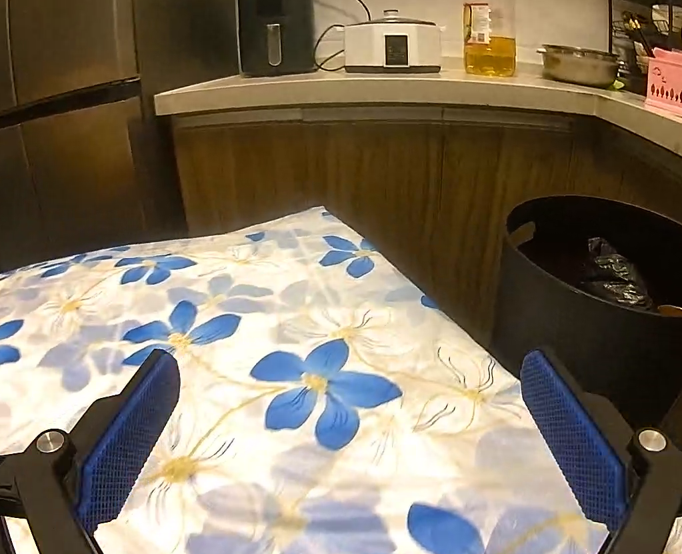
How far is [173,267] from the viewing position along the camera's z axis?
1.441 ft

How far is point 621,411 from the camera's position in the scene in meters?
0.247

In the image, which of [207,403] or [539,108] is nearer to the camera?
[207,403]

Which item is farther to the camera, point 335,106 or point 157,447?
point 335,106

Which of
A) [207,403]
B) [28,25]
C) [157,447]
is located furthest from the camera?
[28,25]

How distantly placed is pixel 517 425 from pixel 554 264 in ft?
0.773

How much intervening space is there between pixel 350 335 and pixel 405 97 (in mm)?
591

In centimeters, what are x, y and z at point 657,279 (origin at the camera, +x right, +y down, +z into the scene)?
(33.7, 1.1, 34.7)

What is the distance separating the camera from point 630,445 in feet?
0.210

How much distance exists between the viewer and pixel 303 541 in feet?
0.587

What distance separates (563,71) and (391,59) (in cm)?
52.7

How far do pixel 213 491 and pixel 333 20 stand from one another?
1.329 meters

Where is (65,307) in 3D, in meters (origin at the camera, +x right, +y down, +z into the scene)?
(-0.279, 0.037, 0.350)

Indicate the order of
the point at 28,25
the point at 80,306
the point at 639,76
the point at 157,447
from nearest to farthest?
the point at 157,447 → the point at 80,306 → the point at 28,25 → the point at 639,76

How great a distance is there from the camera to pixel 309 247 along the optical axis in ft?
1.603

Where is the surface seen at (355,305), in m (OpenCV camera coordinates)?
(0.013, 0.026, 0.375)

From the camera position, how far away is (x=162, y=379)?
0.102 meters

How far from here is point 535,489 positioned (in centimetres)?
19.1

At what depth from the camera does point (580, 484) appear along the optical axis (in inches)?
2.87

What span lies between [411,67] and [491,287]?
0.588 m

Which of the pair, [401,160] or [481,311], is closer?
[401,160]

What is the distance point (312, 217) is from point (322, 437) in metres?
0.388

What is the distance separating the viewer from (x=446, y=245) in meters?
0.920
